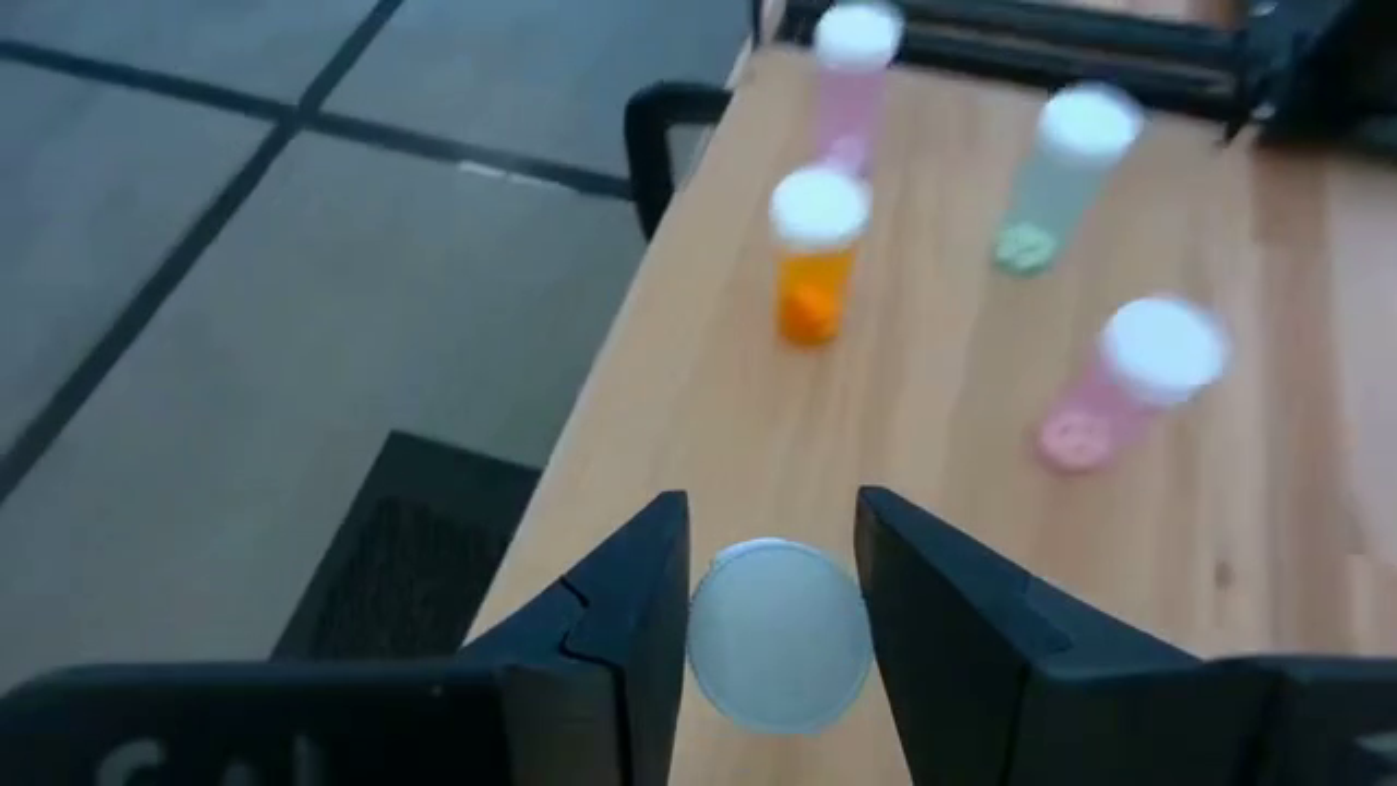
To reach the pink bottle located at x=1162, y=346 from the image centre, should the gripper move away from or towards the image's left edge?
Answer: away from
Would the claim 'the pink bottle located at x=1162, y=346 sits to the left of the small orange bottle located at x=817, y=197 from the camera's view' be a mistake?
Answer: yes
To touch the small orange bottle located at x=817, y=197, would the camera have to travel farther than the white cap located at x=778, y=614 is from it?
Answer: yes
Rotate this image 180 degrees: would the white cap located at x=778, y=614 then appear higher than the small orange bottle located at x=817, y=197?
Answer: yes
